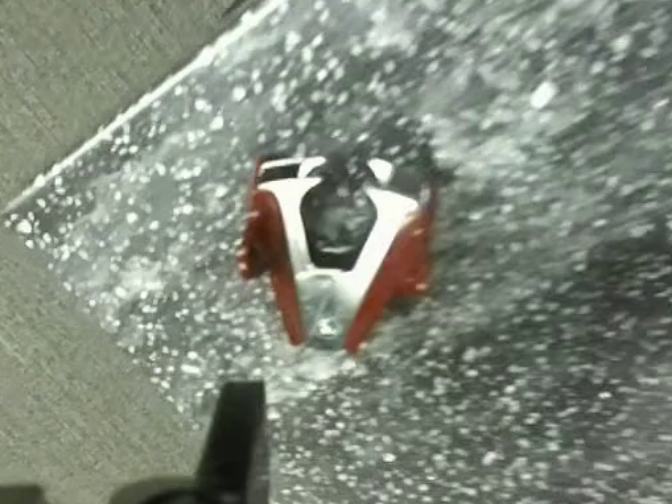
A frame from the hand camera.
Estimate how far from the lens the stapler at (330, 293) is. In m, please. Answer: around 0.258 m
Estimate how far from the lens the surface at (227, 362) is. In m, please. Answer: around 0.270 m
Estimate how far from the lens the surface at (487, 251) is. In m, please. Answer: around 0.251 m
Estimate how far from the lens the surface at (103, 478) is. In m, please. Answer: around 1.360 m
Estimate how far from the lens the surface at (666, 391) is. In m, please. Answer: around 0.265 m
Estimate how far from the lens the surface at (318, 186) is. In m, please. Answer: around 0.246 m
